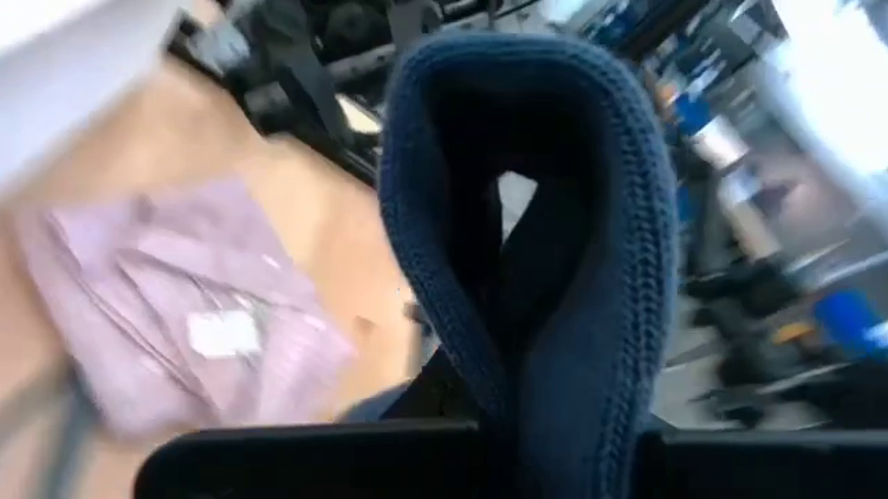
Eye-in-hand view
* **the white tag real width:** 0.04 meters
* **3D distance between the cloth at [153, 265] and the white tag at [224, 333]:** 0.08 meters
